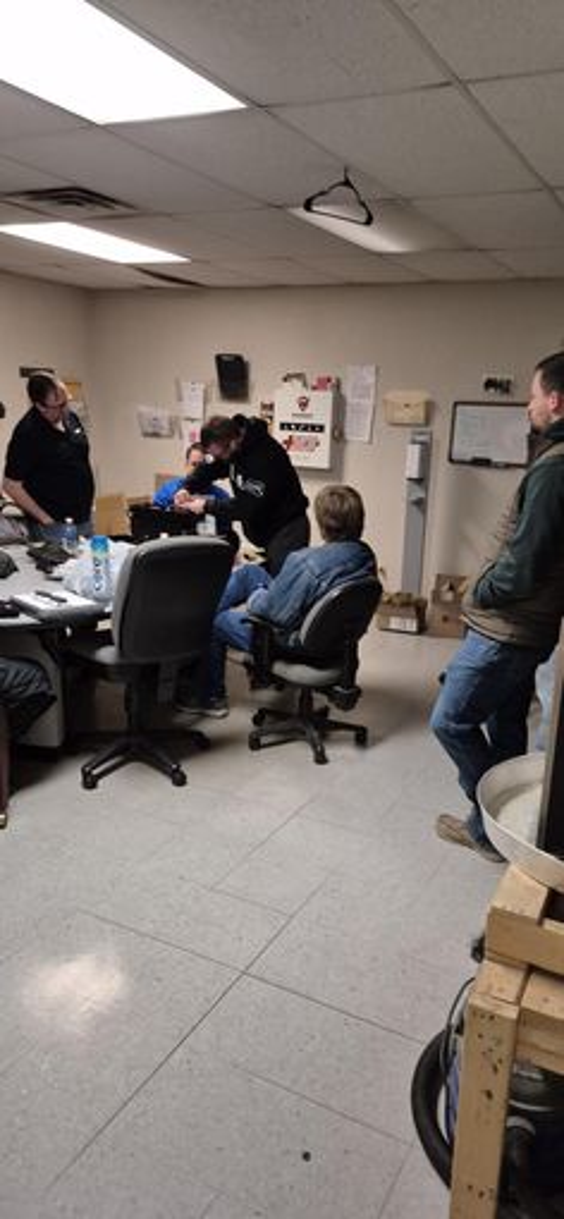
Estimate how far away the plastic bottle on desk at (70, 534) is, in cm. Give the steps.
Endpoints: (68, 517), (70, 555)
Real size ≈ 19.4 cm
Size in the image = √((70 − 68)² + (555 − 517)²) = 38 px
Focal length ≈ 800 px
Depth = focal length × real size ÷ size in the image = 800 × 19.4 ÷ 38 = 408.4 cm
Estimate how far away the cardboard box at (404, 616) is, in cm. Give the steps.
Endpoints: (376, 613), (425, 613)
Real size ≈ 33.7 cm
Size in the image = 425 − 376 = 49 px
Depth = focal length × real size ÷ size in the image = 800 × 33.7 ÷ 49 = 550.2 cm
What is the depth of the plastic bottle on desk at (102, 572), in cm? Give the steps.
Endpoints: (100, 535), (102, 602)
Real size ≈ 26.4 cm
Size in the image = √((102 − 100)² + (602 − 535)²) = 67 px
Depth = focal length × real size ÷ size in the image = 800 × 26.4 ÷ 67 = 315.2 cm
